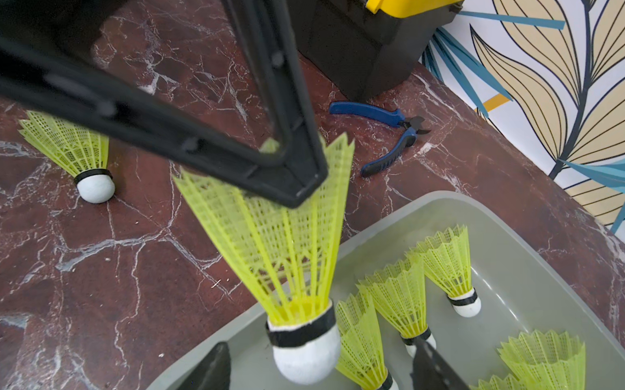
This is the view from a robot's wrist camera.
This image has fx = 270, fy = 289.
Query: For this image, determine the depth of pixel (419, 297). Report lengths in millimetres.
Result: 226
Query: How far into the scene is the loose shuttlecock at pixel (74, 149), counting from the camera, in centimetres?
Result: 24.5
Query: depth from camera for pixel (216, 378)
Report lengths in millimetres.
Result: 82
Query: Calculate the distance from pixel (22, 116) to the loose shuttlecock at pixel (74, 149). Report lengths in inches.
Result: 4.4
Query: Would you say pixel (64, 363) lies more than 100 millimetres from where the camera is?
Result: Yes.
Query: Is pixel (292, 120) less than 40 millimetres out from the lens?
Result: No.
